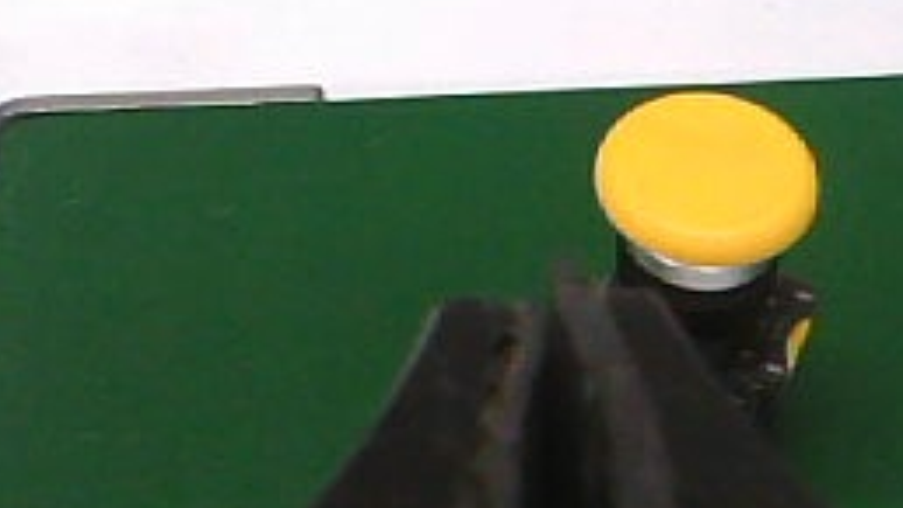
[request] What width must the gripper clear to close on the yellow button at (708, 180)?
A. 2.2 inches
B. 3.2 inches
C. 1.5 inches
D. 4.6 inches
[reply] C
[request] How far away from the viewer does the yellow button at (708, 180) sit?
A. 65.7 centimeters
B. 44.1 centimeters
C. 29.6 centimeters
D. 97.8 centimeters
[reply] C
